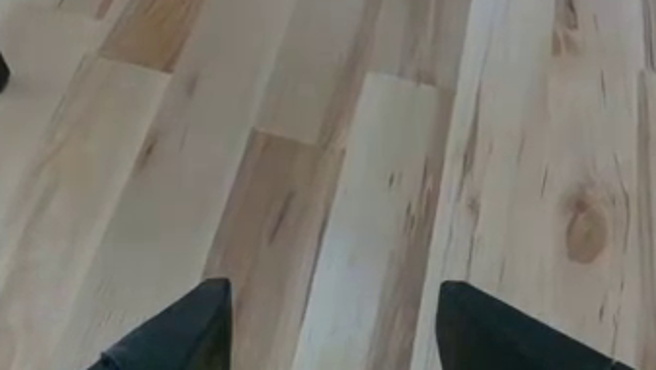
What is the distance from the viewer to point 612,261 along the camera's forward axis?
0.27 m

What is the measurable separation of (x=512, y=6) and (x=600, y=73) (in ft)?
0.18

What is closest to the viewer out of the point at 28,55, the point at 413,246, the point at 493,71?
the point at 413,246

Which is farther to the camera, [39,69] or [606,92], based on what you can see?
[606,92]

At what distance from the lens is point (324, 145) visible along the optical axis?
0.28 meters

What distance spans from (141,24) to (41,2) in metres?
0.05

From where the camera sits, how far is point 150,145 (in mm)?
274

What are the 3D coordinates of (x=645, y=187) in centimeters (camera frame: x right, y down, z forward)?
(14.3, 0.2, 29.3)

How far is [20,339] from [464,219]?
0.607 feet

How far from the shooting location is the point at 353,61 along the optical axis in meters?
0.31

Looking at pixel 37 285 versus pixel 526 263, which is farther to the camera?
pixel 526 263

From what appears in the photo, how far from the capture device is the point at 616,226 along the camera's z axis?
0.925 ft

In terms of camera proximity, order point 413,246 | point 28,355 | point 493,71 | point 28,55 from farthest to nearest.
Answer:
1. point 493,71
2. point 28,55
3. point 413,246
4. point 28,355

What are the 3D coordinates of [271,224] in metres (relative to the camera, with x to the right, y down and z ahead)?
(-0.024, 0.017, 0.263)

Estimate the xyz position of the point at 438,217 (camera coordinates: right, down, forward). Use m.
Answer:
(0.047, 0.014, 0.274)

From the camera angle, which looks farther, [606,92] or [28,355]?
[606,92]

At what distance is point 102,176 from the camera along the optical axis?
264mm

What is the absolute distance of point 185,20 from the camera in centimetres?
30.9

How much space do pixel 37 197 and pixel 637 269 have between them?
25.4 cm

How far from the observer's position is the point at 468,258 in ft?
0.87

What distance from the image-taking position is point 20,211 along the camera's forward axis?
252 millimetres

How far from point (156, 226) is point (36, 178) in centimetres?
5.7

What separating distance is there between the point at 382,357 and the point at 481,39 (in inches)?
6.71
